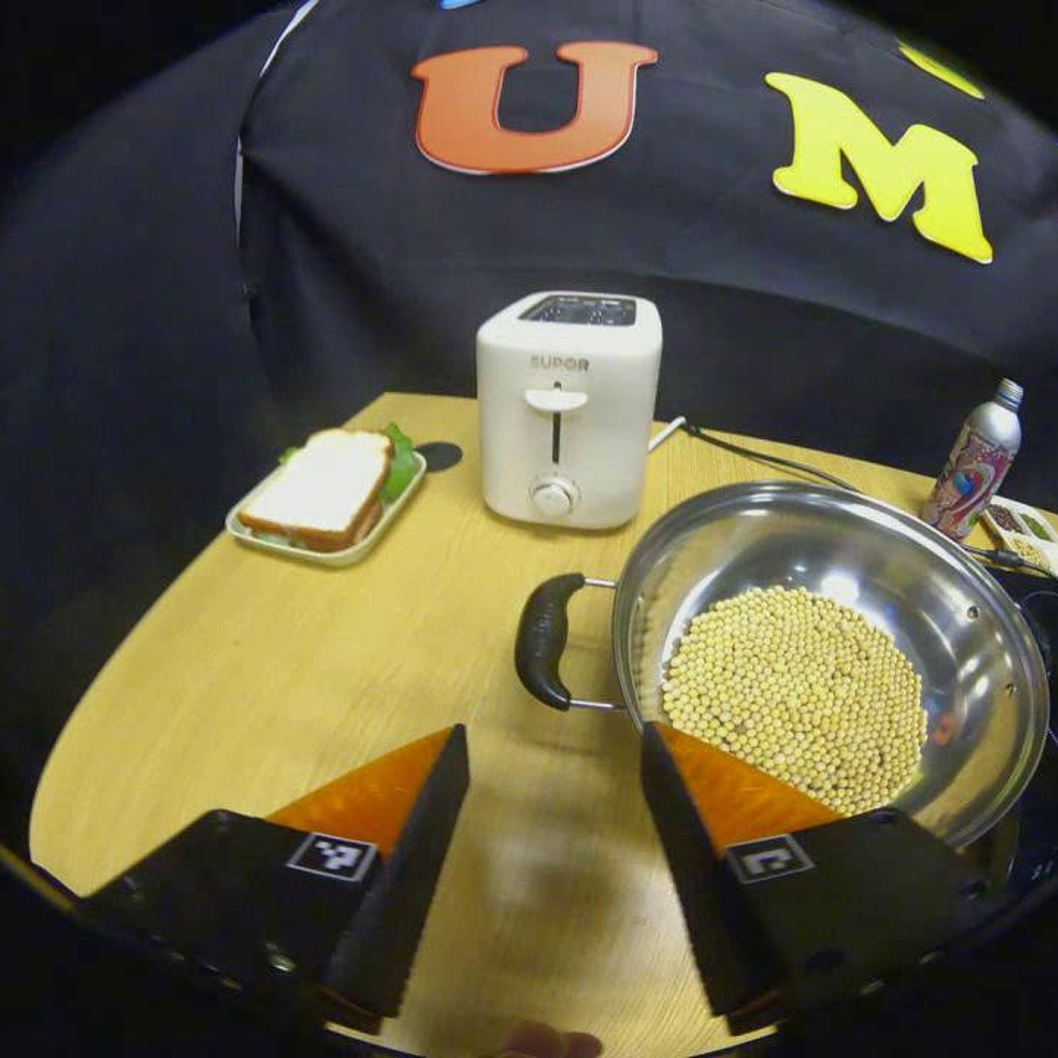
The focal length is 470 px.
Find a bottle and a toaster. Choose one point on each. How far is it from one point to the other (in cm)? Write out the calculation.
Bottle: at (954, 487), depth: about 33.6 cm
Toaster: at (567, 347), depth: about 25.1 cm
Gap in the image plane: about 37.6 cm
Depth gap = 33.6 - 25.1 = 8.5 cm
Distance = sqrt(gap in the image plane^2 + depth gap^2) = sqrt(37.6^2 + 8.5^2) = 38.5 cm
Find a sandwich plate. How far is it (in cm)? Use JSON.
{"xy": [260, 541], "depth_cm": 28.4}
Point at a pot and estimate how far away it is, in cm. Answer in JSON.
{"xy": [764, 534], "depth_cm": 27.5}
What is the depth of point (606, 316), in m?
0.315
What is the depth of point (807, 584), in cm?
28.5
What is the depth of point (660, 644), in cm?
24.5
